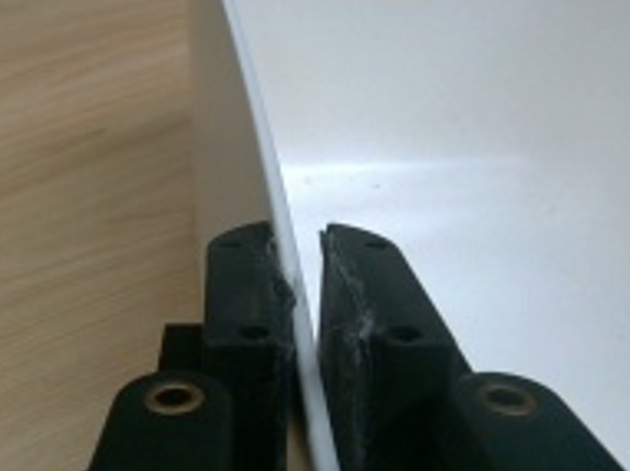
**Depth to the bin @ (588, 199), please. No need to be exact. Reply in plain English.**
307 mm, roughly.

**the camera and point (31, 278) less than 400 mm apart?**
Yes

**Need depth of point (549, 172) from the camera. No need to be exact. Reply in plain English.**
Close to 317 mm.

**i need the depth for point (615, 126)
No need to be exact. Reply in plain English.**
Depth: 301 mm.

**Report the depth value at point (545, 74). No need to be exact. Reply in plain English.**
Roughly 306 mm from the viewpoint.

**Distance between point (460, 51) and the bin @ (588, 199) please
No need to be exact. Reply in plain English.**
Around 80 mm.

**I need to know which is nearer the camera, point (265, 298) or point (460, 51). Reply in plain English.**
Closer: point (265, 298)

